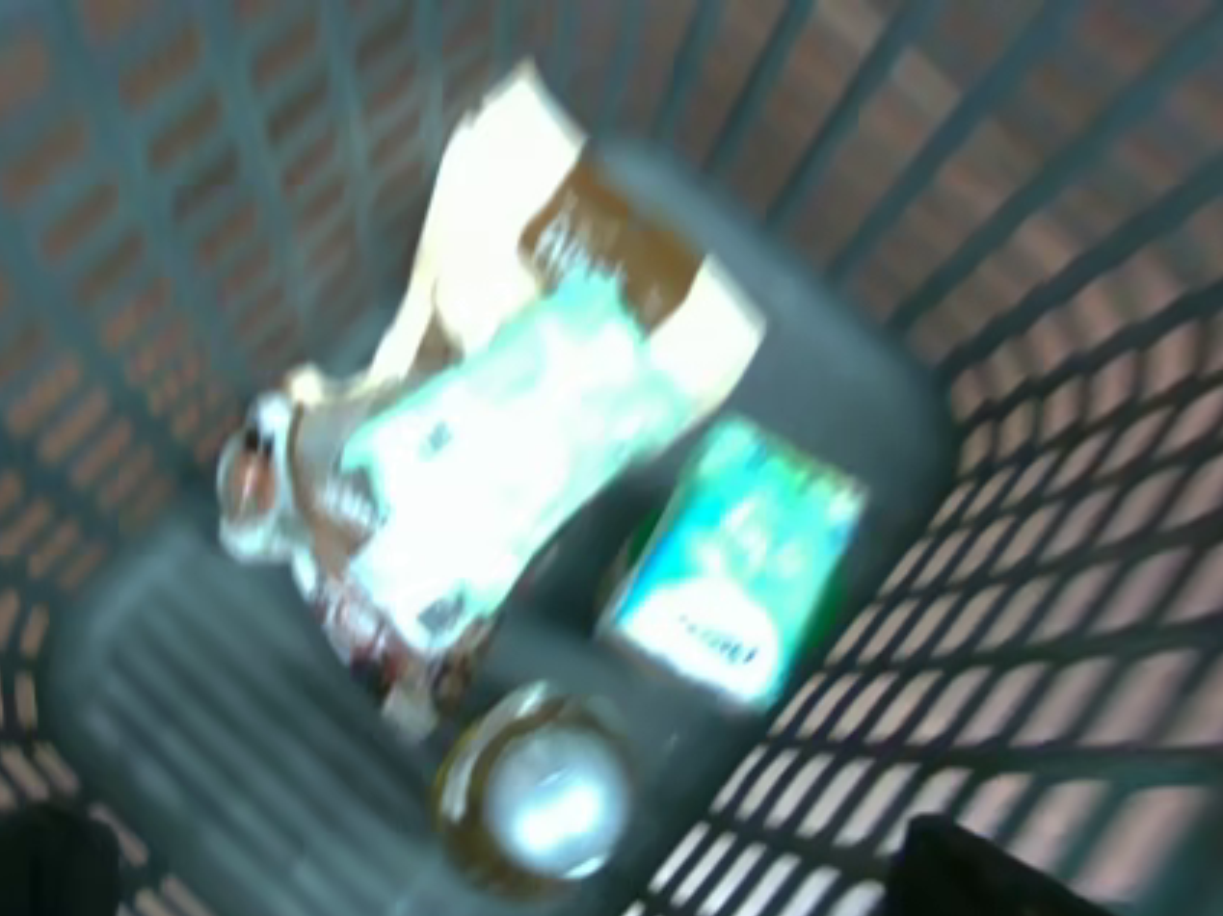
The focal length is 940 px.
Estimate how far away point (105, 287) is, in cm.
25.8
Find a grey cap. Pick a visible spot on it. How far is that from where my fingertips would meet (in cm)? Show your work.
Where the fingertips would meet: at (482, 854), depth ≈ 9.5 cm
Grey cap: at (556, 793), depth ≈ 19.9 cm
Forward = object depth − fingertip depth = 19.9 − 9.5 = 10.4 cm
Right of the fingertips ≈ 1.5 cm
Down from the fingertips ≈ 2.4 cm
Total distance = √(forward² + right² + down²) = √(10.4² + 1.5² + 2.4²) = 10.8 cm
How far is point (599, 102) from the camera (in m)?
0.397
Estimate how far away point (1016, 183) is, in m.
0.320
